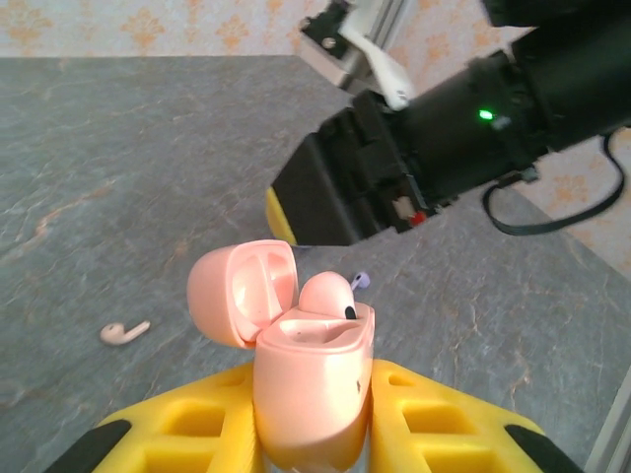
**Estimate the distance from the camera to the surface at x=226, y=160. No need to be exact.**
Roughly 460 mm.

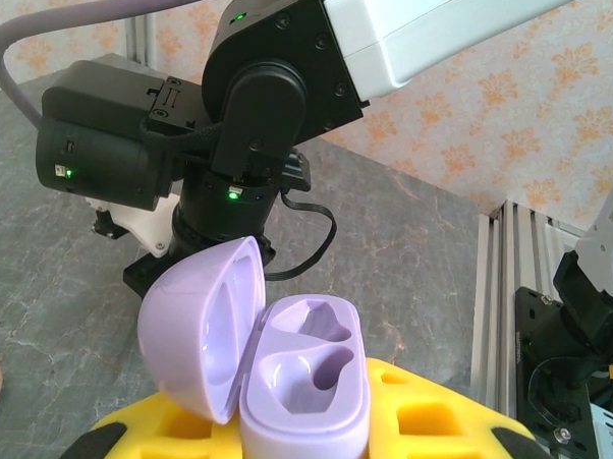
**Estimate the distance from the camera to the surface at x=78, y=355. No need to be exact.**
Roughly 320 mm.

